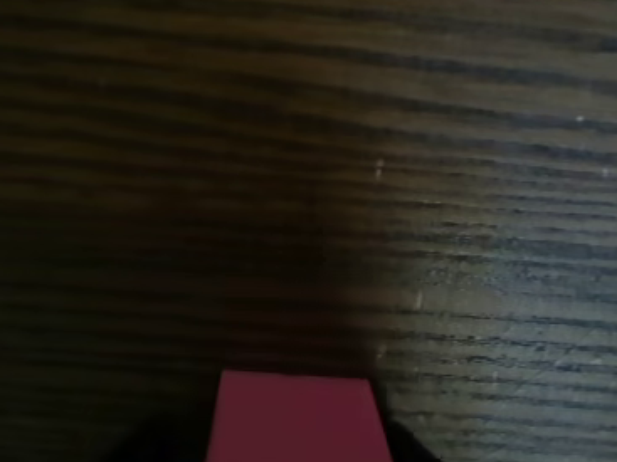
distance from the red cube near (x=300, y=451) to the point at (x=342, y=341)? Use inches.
That's roughly 0.9 in.
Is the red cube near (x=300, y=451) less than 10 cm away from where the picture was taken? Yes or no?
Yes.
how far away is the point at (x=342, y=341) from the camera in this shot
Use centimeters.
Close to 9.3 cm.
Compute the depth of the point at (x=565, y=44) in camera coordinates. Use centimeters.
I'd say 8.4 cm.
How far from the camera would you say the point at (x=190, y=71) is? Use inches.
About 3.2 in from the camera.
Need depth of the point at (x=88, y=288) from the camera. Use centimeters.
It's about 8.8 cm away.
